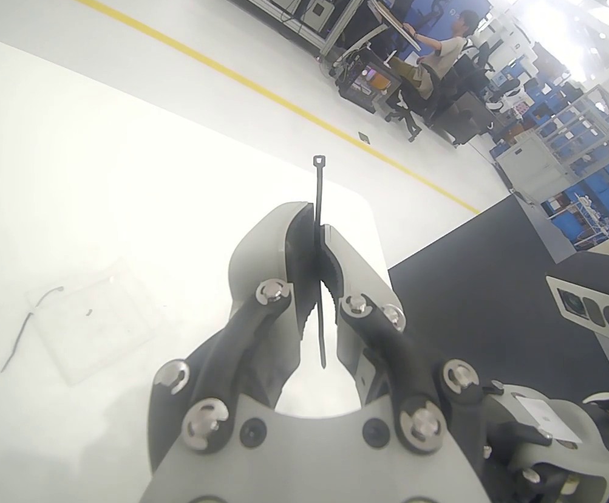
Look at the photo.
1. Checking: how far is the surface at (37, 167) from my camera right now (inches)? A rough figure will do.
Looks like 14 in.
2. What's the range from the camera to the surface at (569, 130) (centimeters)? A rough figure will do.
About 417 cm.
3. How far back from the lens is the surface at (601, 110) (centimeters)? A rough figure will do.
Around 391 cm.
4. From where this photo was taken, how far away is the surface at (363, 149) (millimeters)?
Depth: 2386 mm.
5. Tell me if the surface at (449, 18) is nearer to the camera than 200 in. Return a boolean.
true
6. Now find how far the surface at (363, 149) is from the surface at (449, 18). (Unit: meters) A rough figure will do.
I get 2.15 m.
